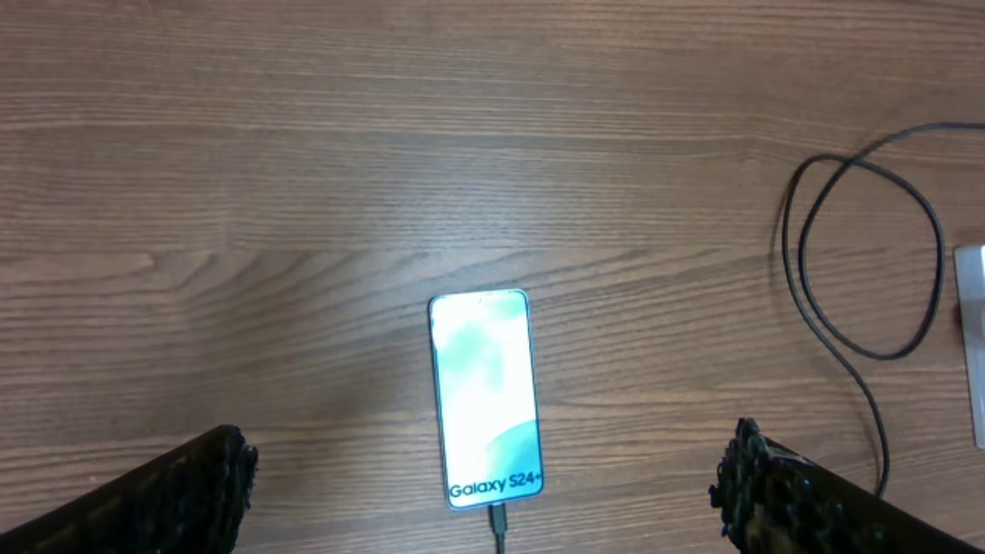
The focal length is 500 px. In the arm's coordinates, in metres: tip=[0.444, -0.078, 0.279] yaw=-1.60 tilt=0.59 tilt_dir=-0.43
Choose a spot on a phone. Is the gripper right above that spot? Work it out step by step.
Phone: pixel (480, 320)
Spot straight below the gripper: (393, 354)
Gap right in the image: about 0.063 m
Gap up in the image: about 0.025 m
Image right, in the arm's axes = (cos(yaw), sin(yaw)) = (cos(-1.60), sin(-1.60)) = (-0.029, -1.000)
Image up, in the arm's axes = (-sin(yaw), cos(yaw)) = (1.000, -0.029)
Move = gap right * image right + gap up * image up = 0.063 * (-0.029, -1.000) + 0.025 * (1.000, -0.029) = (0.023, -0.064) m
Target = tip + move = (0.444, -0.078) + (0.023, -0.064) = (0.467, -0.142) m
Distance to move = sqrt(0.023^2 + (-0.064)^2) = 0.068 m
Lined up (within 0.02 m)? 0.068 >= 0.02, so no
